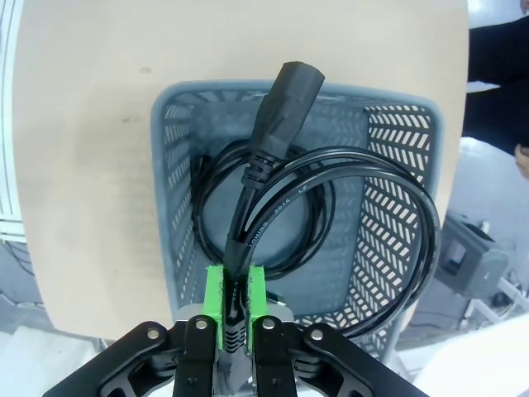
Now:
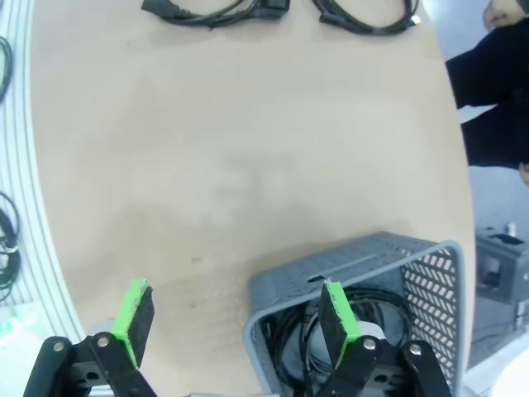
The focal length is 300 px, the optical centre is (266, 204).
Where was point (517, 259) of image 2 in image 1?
[484, 253]
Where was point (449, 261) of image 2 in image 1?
[425, 136]
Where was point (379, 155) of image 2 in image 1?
[373, 27]
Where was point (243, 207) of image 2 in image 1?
[212, 26]
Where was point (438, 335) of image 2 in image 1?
[392, 239]
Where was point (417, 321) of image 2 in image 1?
[370, 222]
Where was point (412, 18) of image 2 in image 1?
out of view
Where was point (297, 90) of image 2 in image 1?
out of view
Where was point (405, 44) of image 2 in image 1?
out of view
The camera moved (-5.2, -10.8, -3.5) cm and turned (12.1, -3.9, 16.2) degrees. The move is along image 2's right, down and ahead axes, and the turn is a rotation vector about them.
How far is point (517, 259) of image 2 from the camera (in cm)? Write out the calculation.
In image 1: (484, 253)
Lens distortion: too large to triangulate
Estimated depth ~ 100.4 cm
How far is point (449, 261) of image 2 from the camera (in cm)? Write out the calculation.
In image 1: (425, 136)
Lens distortion: too large to triangulate
Estimated depth ~ 26.7 cm
